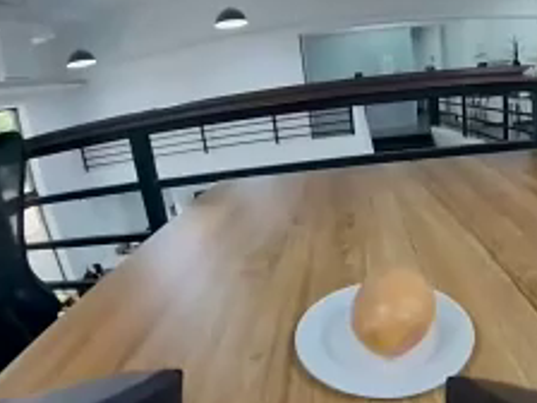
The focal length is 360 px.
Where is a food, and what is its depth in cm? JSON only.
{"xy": [394, 310], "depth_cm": 26.6}
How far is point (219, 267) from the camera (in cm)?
49.1
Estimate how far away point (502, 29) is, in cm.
522.7
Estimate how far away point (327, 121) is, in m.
6.03
